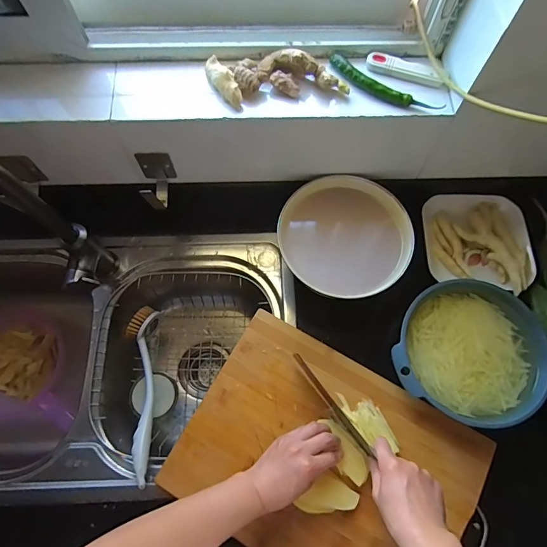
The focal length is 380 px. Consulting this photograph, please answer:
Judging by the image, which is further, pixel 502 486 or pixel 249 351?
pixel 502 486

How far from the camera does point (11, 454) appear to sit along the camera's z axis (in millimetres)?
794

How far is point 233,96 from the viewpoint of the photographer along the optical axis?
0.482m

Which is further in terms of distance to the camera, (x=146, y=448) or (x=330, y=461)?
(x=146, y=448)

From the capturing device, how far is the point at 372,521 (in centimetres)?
51.4

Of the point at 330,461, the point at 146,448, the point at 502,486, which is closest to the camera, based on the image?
the point at 330,461

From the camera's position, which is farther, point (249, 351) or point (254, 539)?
point (249, 351)

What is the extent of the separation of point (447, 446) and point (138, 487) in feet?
1.453

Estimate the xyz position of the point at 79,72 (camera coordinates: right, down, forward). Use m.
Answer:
(-0.268, -0.279, 0.528)

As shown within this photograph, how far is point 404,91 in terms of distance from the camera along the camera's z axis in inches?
19.85

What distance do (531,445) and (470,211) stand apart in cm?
43.7

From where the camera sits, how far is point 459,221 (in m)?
0.670

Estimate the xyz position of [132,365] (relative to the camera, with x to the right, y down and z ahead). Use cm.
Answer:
(-26.3, 17.1, 71.0)

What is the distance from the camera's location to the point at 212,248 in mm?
684

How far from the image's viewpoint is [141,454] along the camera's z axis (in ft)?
1.825

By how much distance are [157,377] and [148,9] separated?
1.818 feet

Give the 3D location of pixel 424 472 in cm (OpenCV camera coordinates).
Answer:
(17.8, 23.5, 45.0)

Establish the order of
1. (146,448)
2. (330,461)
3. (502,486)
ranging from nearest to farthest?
(330,461)
(146,448)
(502,486)

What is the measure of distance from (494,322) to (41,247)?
2.563 feet

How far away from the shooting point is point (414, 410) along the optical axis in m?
0.563

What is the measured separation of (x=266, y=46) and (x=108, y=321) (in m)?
0.493

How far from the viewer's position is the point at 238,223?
92.7cm

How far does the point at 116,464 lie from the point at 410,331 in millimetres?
483
